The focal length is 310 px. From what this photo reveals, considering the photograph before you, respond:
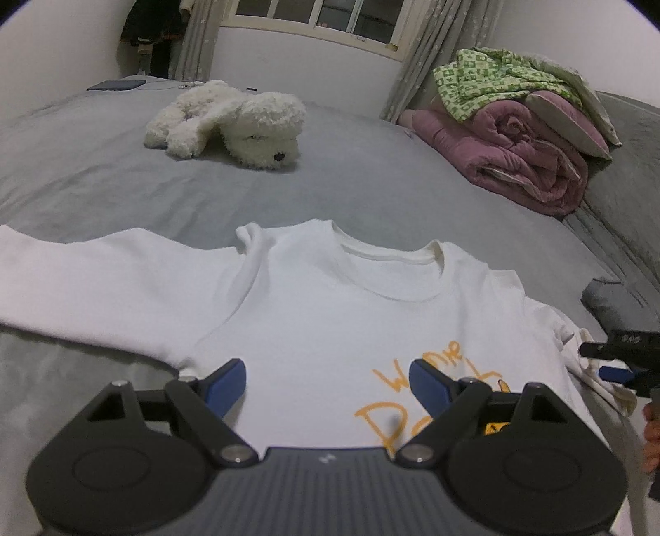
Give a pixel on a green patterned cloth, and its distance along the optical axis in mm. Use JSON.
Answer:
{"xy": [495, 78], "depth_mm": 722}

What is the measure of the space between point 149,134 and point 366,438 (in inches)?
20.39

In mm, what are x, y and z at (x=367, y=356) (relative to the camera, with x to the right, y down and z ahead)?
(28, 44, 206)

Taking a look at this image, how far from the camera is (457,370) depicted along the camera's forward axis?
214 millimetres

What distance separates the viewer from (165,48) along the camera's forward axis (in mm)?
1513

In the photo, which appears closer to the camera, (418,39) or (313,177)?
(313,177)

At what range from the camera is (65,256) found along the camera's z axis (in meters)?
0.18

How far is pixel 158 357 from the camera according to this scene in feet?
0.53

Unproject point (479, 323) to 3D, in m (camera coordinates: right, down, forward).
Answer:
(0.143, 0.030, 0.263)

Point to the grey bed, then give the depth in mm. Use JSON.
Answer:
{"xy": [124, 177], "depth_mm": 310}

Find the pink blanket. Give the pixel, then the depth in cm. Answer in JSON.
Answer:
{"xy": [512, 153], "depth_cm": 72.4}

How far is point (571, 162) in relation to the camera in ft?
2.34

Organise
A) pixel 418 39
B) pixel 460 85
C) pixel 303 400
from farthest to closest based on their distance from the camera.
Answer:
1. pixel 418 39
2. pixel 460 85
3. pixel 303 400

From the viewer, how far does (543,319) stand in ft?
0.96

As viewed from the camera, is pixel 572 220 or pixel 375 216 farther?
pixel 572 220

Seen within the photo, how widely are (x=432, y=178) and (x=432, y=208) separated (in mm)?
216

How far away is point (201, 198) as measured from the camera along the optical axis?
1.024 feet

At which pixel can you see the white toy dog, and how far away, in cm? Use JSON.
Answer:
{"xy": [231, 124], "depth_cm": 37.8}

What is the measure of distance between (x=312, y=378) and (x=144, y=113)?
75.9 cm

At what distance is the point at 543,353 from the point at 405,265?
173mm

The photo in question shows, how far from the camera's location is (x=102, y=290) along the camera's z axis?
175 millimetres
